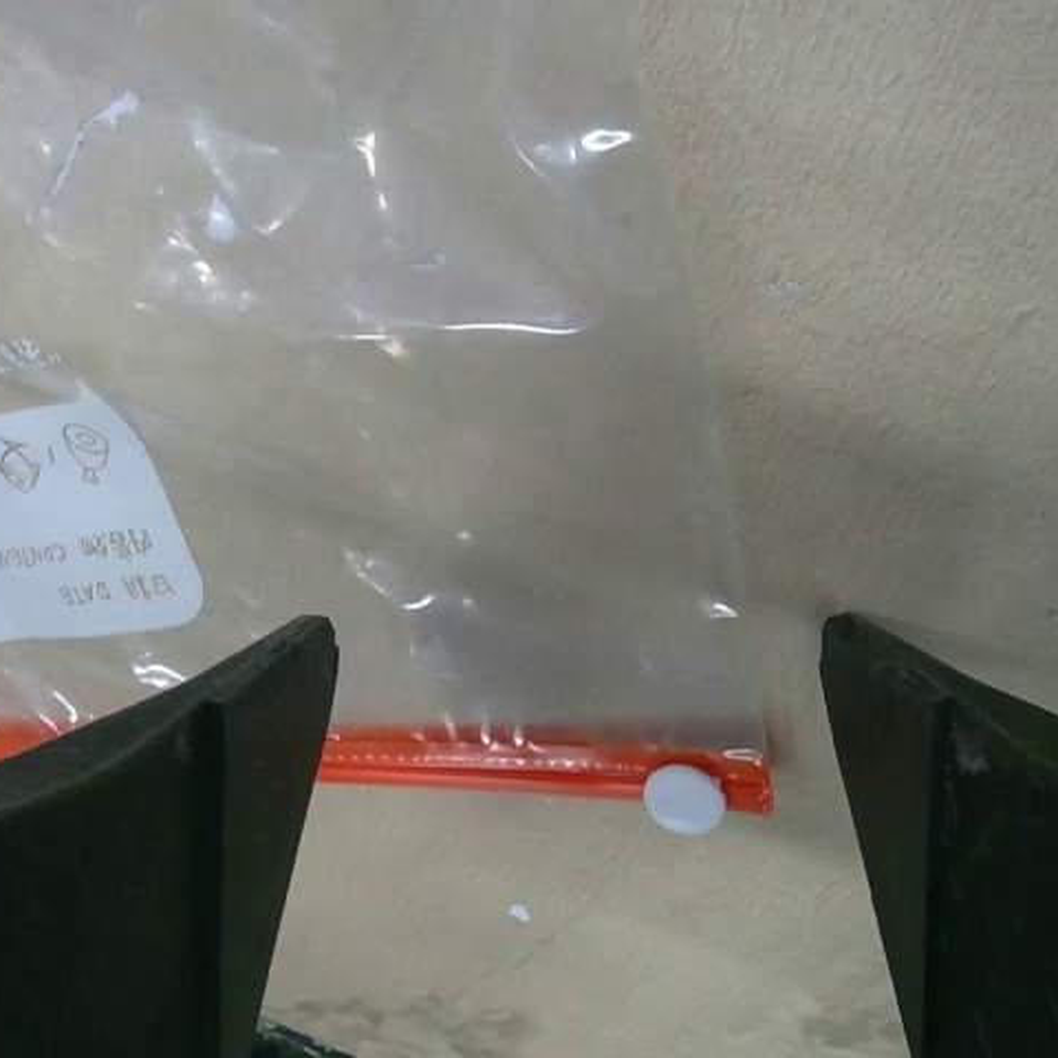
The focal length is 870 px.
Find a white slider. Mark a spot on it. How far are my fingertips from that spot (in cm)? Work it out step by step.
Where the fingertips would meet: at (576, 632), depth ≈ 15.0 cm
White slider: at (684, 796), depth ≈ 16.7 cm
Forward = object depth - fingertip depth = 16.7 - 15.0 = 1.7 cm
Right of the fingertips ≈ 2.1 cm
Down from the fingertips ≈ 3.4 cm
Total distance = √(forward² + right² + down²) = √(1.7² + 2.1² + 3.4²) = 4.3 cm
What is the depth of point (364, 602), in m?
0.172
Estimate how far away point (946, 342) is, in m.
0.125
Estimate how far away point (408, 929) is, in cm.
22.3
